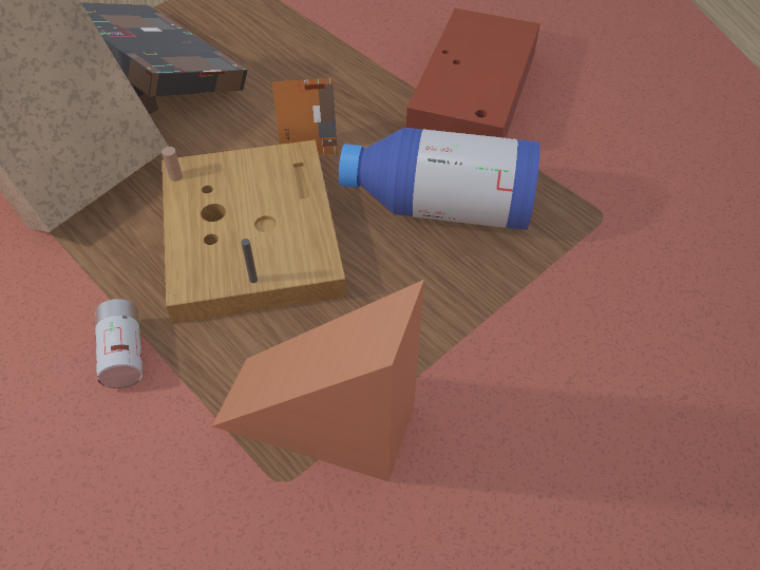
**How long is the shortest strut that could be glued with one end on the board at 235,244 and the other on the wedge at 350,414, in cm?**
4

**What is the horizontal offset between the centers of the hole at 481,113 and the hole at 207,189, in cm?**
21

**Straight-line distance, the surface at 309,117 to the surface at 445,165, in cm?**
13

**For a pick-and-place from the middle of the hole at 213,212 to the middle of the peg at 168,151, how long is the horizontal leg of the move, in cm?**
5

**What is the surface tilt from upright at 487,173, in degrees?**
53

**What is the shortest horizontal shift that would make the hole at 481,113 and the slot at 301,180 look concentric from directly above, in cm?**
15

